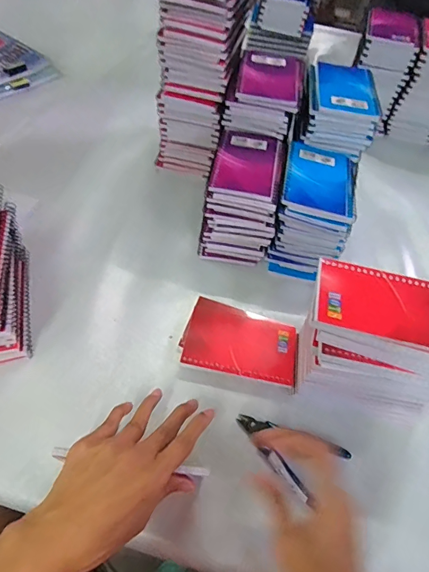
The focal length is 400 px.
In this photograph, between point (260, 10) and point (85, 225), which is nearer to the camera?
point (85, 225)

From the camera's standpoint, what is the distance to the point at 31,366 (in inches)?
17.63

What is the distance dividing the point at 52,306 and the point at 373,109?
0.502 meters

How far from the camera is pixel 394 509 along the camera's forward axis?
402 mm

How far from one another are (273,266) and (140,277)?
189 millimetres

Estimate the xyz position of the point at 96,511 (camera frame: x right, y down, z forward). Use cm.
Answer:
(-8.3, 16.0, 28.1)

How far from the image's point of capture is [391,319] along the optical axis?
356mm

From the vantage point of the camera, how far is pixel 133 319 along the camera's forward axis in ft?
1.641

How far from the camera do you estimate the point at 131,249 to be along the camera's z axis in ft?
1.870

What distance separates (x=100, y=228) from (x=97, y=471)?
0.381 meters

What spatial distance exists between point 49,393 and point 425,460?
0.414 m

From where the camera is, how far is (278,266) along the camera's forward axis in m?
0.571

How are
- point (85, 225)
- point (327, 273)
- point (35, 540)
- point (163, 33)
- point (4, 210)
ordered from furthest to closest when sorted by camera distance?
point (85, 225), point (163, 33), point (4, 210), point (327, 273), point (35, 540)

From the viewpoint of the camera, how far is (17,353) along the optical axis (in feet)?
1.441

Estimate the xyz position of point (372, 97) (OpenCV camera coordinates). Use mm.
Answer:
(220, -263, 551)

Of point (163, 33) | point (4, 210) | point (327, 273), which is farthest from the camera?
point (163, 33)

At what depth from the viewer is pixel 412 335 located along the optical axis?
35.4 centimetres

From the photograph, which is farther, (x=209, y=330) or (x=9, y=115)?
(x=9, y=115)

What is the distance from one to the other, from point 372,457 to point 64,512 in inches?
12.52

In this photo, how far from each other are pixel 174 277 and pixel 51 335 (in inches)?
6.81

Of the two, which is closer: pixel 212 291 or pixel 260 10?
pixel 212 291

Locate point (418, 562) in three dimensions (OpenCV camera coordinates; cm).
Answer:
(19.4, 26.3, 37.7)

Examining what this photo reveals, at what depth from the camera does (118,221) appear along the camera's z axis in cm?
59.9
